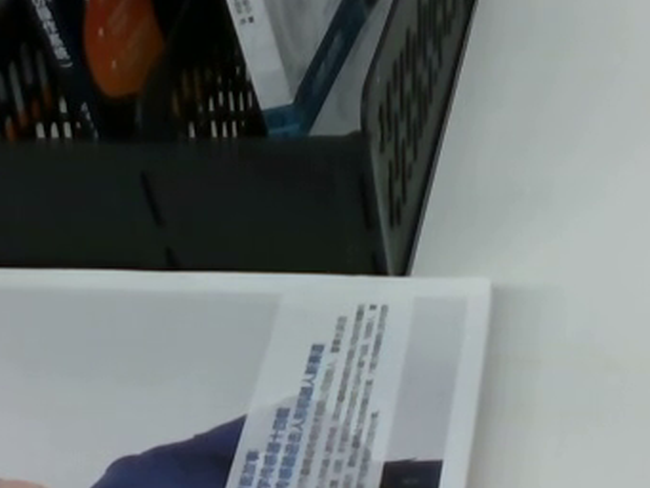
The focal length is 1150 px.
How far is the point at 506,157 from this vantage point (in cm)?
51.1

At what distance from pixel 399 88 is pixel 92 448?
174mm

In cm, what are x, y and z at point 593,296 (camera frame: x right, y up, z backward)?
(10.0, -2.0, -44.4)

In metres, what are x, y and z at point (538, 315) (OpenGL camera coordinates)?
(0.080, -0.027, -0.440)

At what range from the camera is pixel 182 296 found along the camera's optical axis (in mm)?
447

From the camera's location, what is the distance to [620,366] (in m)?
0.42

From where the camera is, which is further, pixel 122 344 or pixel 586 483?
pixel 122 344

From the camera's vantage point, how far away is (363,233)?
1.376 feet

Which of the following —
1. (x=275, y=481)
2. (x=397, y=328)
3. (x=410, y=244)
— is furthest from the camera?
(x=410, y=244)

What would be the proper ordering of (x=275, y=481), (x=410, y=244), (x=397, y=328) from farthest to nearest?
1. (x=410, y=244)
2. (x=397, y=328)
3. (x=275, y=481)

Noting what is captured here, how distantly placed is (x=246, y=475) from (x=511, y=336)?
4.61 inches

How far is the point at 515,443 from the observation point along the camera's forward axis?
1.304ft

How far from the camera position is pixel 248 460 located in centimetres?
38.4

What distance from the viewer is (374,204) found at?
1.346 feet

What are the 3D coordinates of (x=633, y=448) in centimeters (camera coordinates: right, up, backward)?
(10.2, -6.8, -39.0)

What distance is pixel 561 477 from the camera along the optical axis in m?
0.39

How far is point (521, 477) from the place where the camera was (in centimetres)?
38.6

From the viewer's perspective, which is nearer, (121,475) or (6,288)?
(121,475)

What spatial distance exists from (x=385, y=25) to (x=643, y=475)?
0.582ft

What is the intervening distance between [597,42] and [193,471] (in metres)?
0.30

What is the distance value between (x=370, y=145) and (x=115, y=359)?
12.5 cm

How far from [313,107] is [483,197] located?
3.16 inches

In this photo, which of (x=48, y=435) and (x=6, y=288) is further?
(x=6, y=288)
